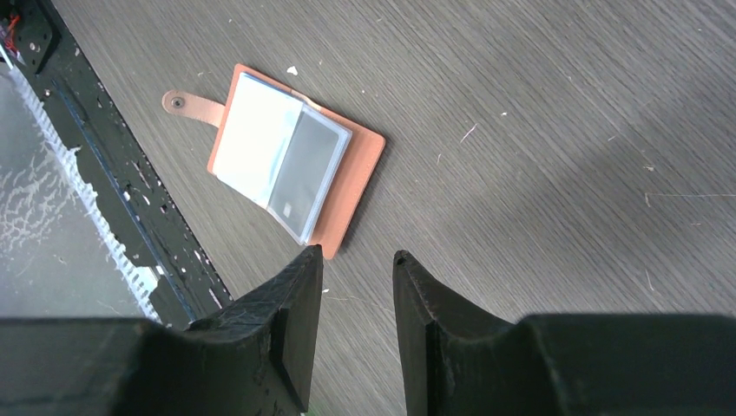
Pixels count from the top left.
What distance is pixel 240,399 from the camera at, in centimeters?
About 5.7 centimeters.
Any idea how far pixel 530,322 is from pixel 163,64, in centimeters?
About 42.9 centimeters.
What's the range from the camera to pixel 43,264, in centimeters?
About 51.0 centimeters.
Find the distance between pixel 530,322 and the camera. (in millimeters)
About 35 millimeters.
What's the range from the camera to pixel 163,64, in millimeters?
About 371 millimeters.
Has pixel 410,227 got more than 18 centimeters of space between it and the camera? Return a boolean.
True
